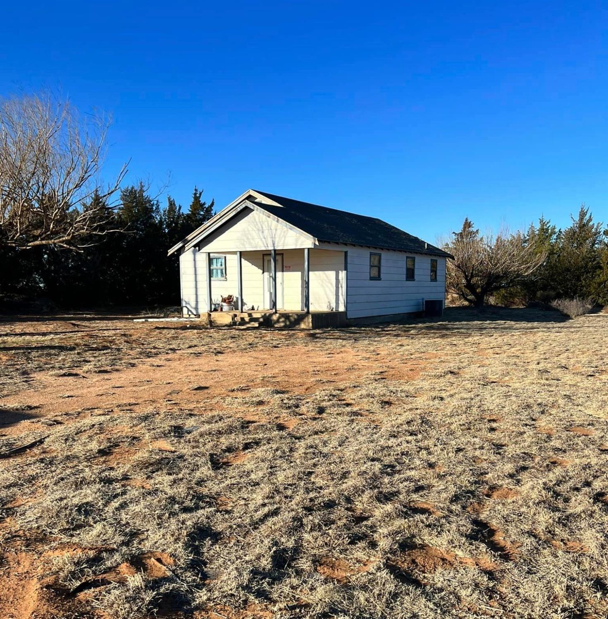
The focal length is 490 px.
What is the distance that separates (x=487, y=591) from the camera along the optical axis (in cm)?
250

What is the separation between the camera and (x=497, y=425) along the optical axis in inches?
206

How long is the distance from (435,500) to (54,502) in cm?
269

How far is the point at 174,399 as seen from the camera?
651 cm

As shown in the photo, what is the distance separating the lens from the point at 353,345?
484 inches

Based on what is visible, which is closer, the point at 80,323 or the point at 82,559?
the point at 82,559

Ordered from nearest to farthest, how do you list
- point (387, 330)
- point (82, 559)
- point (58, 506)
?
point (82, 559) < point (58, 506) < point (387, 330)

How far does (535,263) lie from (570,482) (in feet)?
72.6

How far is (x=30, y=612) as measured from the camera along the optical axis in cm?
236

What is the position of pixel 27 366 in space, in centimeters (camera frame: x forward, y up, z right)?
(901, -105, -508)

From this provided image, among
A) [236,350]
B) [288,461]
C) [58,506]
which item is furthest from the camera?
[236,350]

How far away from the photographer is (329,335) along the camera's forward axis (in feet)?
46.2

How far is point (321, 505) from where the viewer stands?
3428mm

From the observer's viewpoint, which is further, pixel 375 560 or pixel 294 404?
pixel 294 404

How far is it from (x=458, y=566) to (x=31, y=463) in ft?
11.5

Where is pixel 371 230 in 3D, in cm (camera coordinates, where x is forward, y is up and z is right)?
(2006, 325, 276)

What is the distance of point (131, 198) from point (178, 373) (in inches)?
757

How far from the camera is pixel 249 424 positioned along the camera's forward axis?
533 centimetres

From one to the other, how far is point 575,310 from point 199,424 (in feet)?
67.3

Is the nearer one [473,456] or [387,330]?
[473,456]

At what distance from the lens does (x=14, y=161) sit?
48.0ft

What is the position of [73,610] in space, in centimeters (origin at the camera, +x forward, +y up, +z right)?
(237, -146, -111)

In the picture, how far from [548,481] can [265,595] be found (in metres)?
2.47
